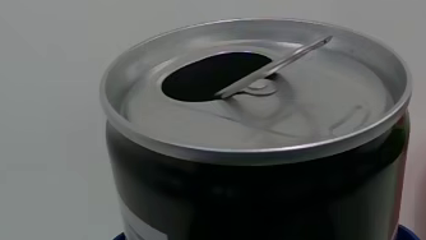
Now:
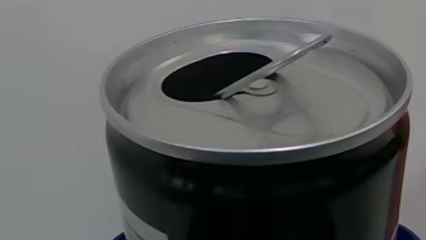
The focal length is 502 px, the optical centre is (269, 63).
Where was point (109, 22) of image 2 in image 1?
[171, 29]
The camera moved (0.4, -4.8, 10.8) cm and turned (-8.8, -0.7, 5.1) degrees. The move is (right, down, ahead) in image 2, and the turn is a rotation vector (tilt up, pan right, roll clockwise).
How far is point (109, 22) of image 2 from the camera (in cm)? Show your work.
In image 1: (171, 29)
Lens distortion: small
Without the rotation = (171, 29) rotated by (8.8, 0.7, -5.1) degrees = (169, -41)
Disparity in y = -41 - 22 = -63 px
Pixels from centre = -41 - 63 = -104 px
Depth = (focal length * move down - pixels from centre * move ahead) / disparity = (502 * (-4.8) - (-104) * 10.8) / (-63) = (-2409.6 - (-1123.2)) / (-63) = -1286.4 / (-63) = 20.4 cm
